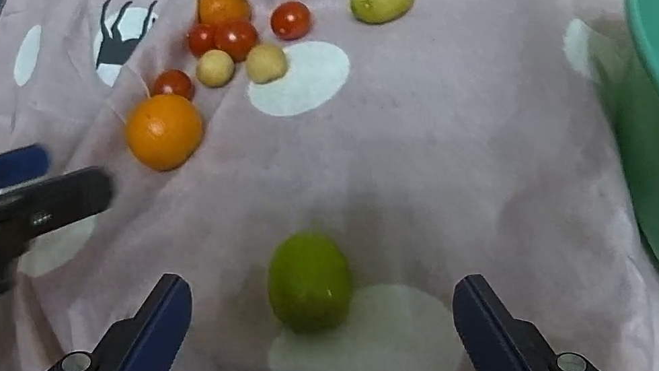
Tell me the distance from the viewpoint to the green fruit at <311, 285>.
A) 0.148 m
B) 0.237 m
A
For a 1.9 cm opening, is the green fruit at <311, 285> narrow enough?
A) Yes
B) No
B
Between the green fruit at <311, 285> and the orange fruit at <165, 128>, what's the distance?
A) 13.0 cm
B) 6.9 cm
A
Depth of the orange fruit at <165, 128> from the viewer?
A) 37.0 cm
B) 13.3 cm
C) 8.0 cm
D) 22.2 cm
D
